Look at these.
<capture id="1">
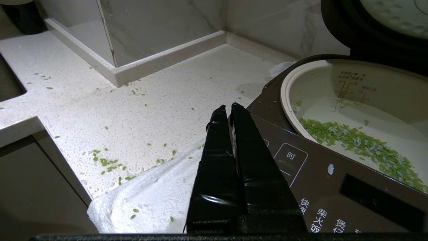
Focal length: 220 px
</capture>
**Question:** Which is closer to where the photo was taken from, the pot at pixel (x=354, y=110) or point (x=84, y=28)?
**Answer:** pot at pixel (x=354, y=110)

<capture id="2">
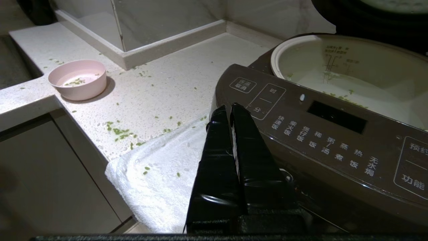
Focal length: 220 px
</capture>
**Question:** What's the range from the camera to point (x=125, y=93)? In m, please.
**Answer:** 0.53

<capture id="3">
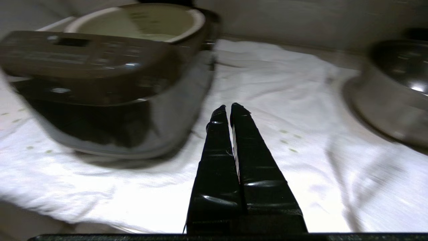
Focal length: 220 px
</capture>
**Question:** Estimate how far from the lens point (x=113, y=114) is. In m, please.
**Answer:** 0.27

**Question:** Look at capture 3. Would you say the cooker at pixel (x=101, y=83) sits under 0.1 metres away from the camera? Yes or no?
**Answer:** No

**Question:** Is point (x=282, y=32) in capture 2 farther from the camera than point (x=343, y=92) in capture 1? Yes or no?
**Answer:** Yes

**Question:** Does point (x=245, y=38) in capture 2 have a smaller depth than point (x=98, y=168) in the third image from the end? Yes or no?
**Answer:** No

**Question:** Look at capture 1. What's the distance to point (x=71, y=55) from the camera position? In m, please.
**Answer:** 0.67

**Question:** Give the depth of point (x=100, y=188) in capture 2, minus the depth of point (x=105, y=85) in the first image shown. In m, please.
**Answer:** 0.25

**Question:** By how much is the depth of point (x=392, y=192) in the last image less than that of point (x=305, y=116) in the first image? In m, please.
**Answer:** 0.07

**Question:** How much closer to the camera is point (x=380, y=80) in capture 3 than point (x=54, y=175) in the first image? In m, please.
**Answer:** 0.21

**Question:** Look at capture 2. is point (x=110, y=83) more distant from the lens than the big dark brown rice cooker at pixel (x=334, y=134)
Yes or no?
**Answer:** Yes

